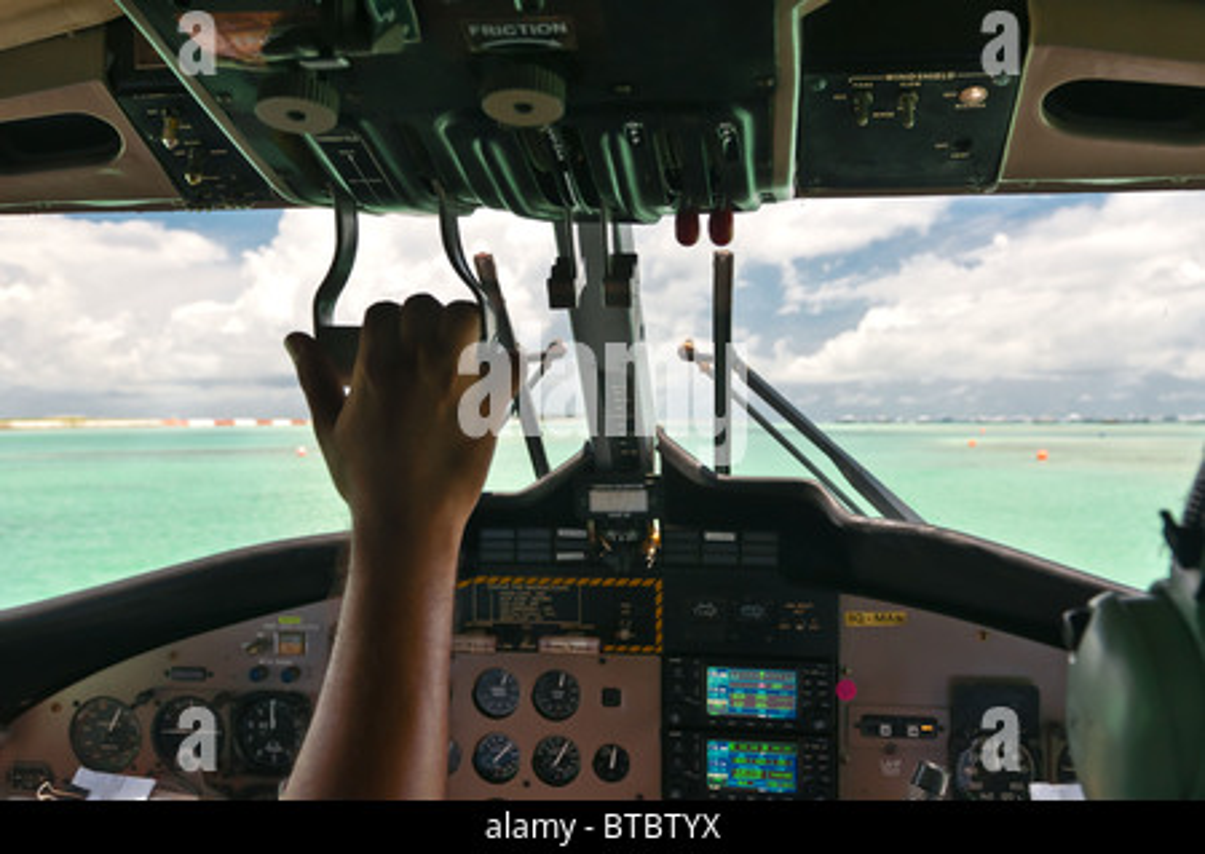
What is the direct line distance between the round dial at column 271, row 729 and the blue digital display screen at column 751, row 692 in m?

Approx. 0.47 meters

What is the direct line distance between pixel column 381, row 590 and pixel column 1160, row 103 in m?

Approx. 0.63 meters

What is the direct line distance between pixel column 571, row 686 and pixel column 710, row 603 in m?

Approx. 0.16 meters

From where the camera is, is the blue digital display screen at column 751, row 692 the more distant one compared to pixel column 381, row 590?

Yep

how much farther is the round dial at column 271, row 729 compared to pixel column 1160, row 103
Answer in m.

Approx. 0.54 meters

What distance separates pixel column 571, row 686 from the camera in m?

Approx. 1.42 meters

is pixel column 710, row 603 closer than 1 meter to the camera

Nope

